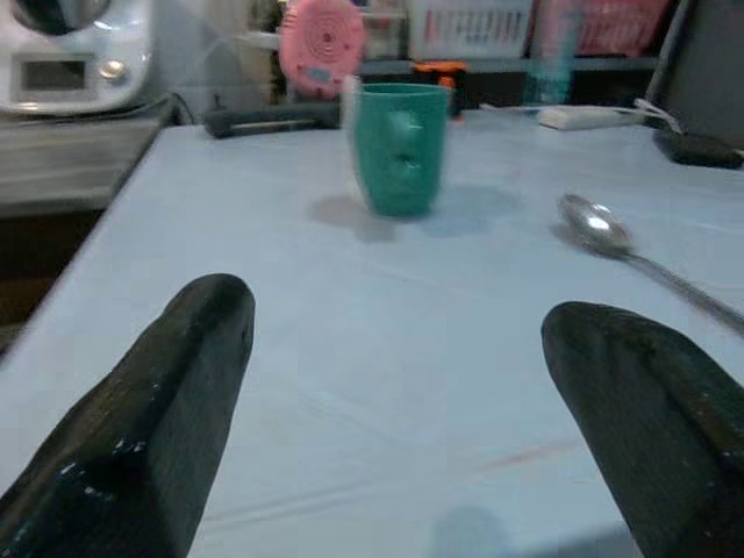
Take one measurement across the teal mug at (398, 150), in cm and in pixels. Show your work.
Physical size ≈ 6.7 cm
Edges: (352, 150), (443, 150)
Apparent size = 443 - 352 = 91 px
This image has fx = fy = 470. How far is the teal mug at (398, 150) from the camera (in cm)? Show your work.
Distance = focal length × physical size / apparent size = 470 × 6.7 / 91 = 34.6 cm
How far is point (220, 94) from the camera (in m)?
1.077
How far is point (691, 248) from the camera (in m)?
0.338
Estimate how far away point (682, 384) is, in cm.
6.6
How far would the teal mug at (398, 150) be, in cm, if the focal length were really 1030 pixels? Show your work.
Distance = focal length × physical size / apparent size = 1030 × 6.7 / 91 = 75.8 cm
